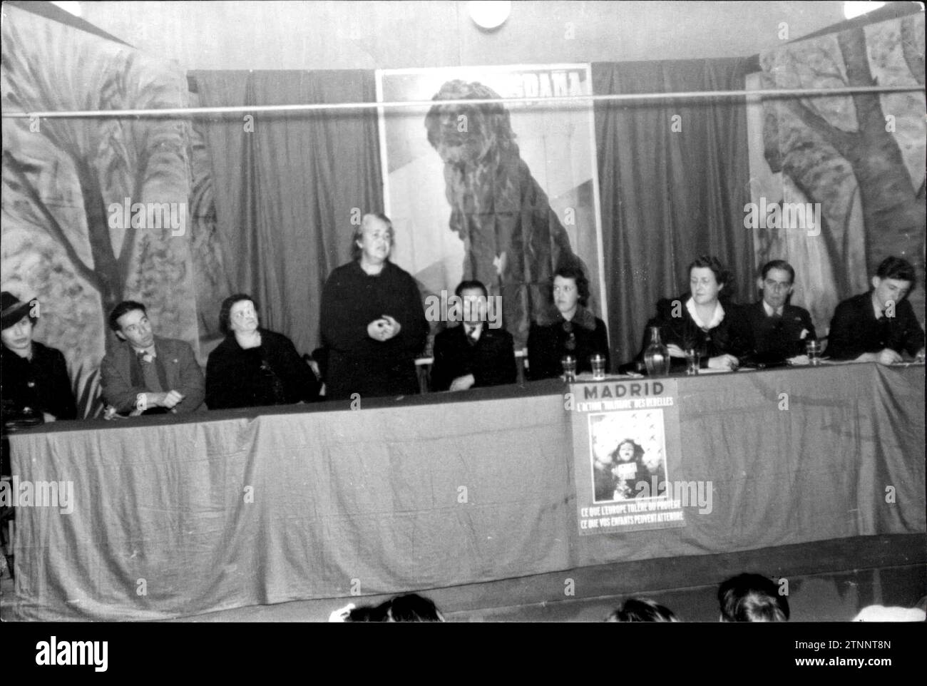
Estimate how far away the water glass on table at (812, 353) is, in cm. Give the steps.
Edge pixels: (812, 338), (815, 365)
Real span ≈ 10.2 cm
Span in pixels = √((815 − 812)² + (365 − 338)²) = 27 px
Focal length ≈ 900 px
Distance from the camera = focal length × real span / span in pixels = 900 × 10.2 / 27 = 340.0 cm
